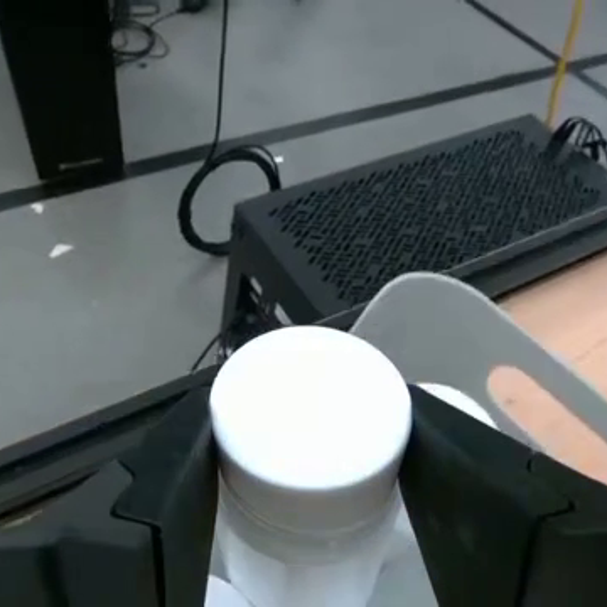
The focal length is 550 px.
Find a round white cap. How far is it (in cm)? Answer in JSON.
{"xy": [309, 395], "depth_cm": 9.5}
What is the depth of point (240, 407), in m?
0.094
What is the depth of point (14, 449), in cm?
19.6
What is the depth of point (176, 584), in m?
0.069
